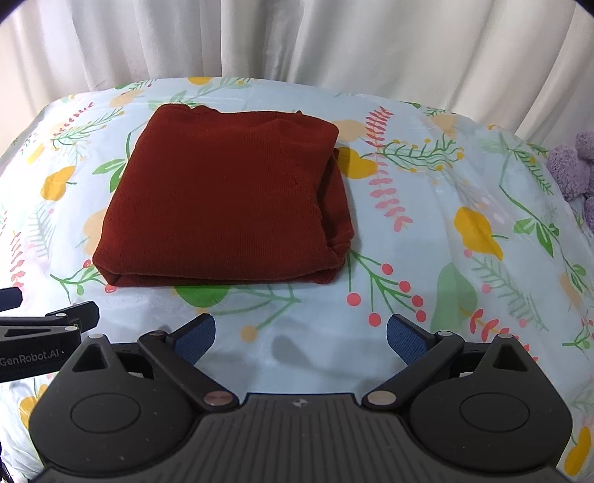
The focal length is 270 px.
- What is the distance between the camera and pixel (258, 153)?
- 26 cm, roughly.
- distance from camera to pixel (263, 200)?
- Depth: 23 cm.
- Which of pixel (252, 38) and pixel (390, 314) is at the greater distance from the camera?
- That's pixel (252, 38).
- For this image, determine the depth of pixel (459, 147).
- Looks like 36 cm.
- Estimate the camera's range to pixel (506, 339).
- Somewhere near 7 cm.
- Please report the distance between the lens and pixel (175, 224).
- About 21 cm from the camera.
- Estimate the true distance between pixel (263, 200) and pixel (506, 339).
- Just about 20 cm.
